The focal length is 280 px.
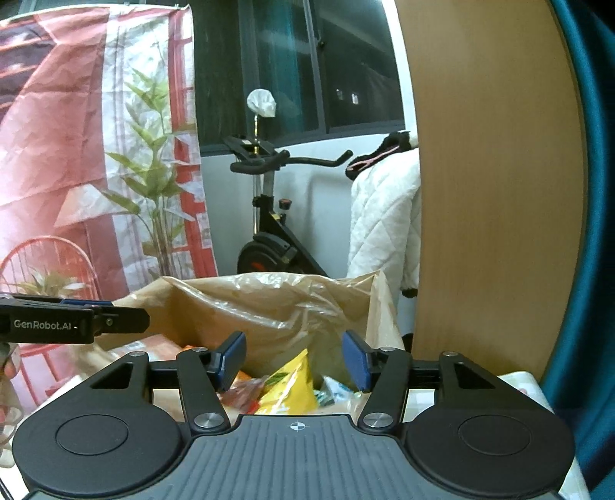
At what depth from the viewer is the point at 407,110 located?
1.002 metres

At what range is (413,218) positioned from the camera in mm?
680

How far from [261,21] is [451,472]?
91.25 inches

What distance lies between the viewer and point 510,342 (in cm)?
43.2

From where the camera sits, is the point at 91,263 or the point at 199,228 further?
the point at 199,228

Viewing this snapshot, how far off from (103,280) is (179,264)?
1.101ft

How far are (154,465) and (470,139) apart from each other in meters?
0.544

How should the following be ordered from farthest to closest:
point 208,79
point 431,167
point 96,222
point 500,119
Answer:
1. point 208,79
2. point 96,222
3. point 431,167
4. point 500,119

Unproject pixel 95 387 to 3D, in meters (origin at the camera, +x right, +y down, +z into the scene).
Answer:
(-0.057, 0.034, 0.062)

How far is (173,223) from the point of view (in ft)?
3.527

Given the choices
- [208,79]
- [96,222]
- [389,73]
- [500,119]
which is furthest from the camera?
[208,79]

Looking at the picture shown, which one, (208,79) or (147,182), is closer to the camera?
(147,182)

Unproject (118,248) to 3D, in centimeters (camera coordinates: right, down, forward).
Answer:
(-65.3, -7.4, 92.2)

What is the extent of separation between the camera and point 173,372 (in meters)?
0.084

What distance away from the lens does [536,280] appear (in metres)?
0.375

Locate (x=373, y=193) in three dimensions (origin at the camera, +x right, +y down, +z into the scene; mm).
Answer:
(211, -201, 738)

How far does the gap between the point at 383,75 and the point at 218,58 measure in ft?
3.700

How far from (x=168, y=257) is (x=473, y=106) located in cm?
111.5

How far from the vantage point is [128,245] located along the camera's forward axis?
95.0 cm

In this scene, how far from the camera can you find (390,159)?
0.745 m

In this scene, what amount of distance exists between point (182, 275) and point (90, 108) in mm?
786

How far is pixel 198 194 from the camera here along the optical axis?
1.129m

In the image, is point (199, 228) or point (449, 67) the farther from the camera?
point (199, 228)
